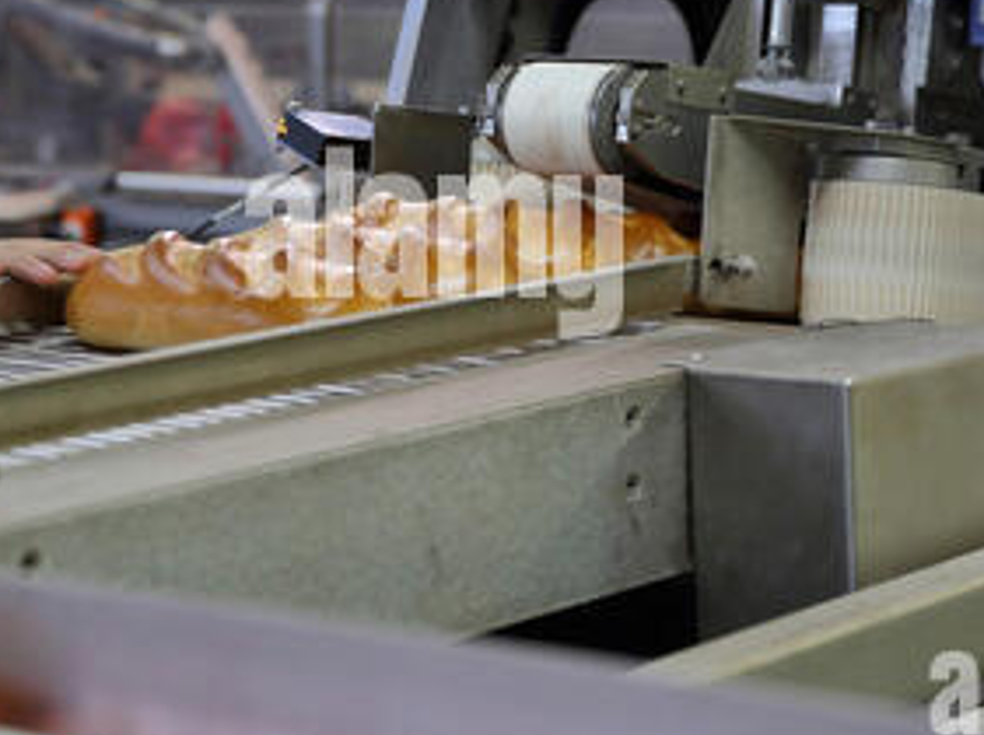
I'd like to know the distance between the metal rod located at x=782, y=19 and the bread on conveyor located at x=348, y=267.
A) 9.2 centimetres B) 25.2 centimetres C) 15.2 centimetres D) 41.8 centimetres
D
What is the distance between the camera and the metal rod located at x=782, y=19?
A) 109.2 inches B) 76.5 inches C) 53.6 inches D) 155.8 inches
B
